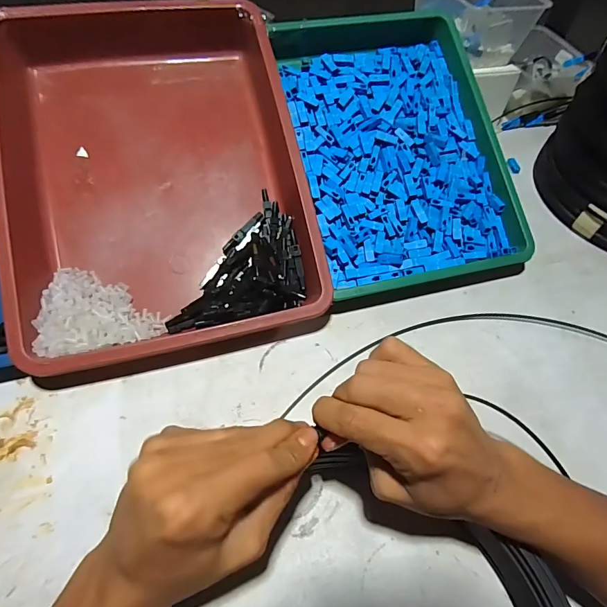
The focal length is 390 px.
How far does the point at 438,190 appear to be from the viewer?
0.420m

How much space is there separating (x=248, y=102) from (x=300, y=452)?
0.385m

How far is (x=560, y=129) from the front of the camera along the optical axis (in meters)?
0.464

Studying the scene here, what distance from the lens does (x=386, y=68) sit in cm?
45.4

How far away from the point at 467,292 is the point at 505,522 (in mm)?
245

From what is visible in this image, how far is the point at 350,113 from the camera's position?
43.6 cm

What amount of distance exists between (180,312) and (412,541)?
272 millimetres

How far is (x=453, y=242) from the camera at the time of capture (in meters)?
0.413

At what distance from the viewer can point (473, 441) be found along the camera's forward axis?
0.204 m

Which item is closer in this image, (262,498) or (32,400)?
(262,498)

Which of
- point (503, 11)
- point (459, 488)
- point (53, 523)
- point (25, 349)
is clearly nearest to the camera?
point (459, 488)

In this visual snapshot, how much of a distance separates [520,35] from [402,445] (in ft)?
1.870

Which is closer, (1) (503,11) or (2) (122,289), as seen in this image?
(2) (122,289)

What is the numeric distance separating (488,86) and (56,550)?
2.347 ft

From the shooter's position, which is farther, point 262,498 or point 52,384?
point 52,384

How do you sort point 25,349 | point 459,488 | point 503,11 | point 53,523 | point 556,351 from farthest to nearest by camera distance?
point 503,11 → point 556,351 → point 25,349 → point 53,523 → point 459,488

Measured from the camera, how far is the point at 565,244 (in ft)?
1.482

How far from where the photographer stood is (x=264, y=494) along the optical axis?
0.683 feet

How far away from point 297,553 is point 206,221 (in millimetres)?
308

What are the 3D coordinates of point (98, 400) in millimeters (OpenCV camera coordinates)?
(-173, 81, 330)

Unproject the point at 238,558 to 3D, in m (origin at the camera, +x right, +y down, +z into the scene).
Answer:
(-0.032, 0.128, 0.194)

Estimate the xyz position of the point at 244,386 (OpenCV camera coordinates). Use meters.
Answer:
(-0.052, 0.073, 0.342)

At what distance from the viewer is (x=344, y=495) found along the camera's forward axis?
0.291m
